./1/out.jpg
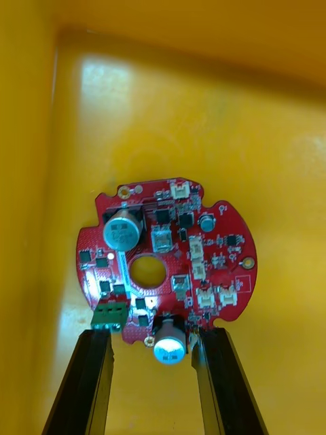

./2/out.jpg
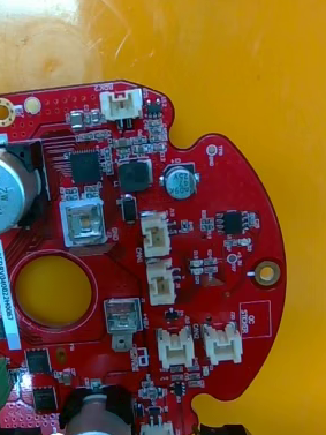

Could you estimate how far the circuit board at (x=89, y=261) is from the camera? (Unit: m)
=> That's 0.102m.
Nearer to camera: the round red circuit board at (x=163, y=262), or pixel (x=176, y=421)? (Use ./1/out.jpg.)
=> Looks like the round red circuit board at (x=163, y=262).
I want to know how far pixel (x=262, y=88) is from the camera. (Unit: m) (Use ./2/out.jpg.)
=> Pixel (x=262, y=88) sits about 0.113m away.
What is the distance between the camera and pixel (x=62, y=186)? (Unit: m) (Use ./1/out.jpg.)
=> Estimated at 0.129m.
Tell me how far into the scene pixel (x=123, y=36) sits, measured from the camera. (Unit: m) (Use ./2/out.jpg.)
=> About 0.104m from the camera.
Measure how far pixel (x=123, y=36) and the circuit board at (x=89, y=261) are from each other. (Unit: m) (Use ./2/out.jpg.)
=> roughly 0.052m
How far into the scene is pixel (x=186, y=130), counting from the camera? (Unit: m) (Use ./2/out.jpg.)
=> Looks like 0.111m.
